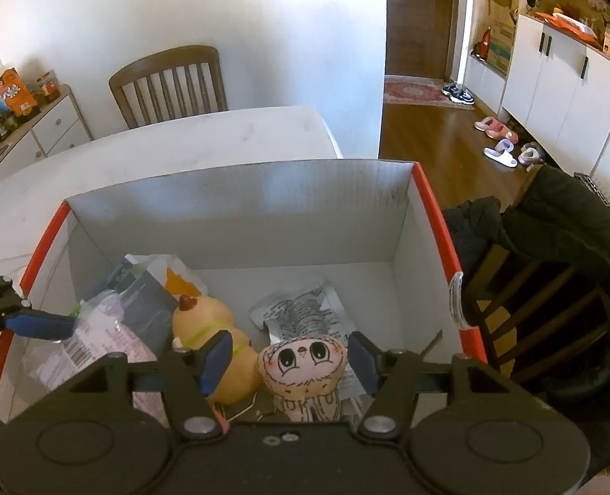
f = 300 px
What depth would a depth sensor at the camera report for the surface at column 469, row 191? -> 1.448 m
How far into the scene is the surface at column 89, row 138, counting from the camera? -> 1.075 m
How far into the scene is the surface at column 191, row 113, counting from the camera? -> 1.081 m
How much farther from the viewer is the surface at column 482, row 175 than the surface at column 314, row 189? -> 1.326 m
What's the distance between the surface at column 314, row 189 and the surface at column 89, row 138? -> 1.398 m
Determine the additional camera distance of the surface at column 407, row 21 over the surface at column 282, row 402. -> 1.833 m
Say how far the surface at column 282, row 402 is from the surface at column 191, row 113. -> 1.204 m
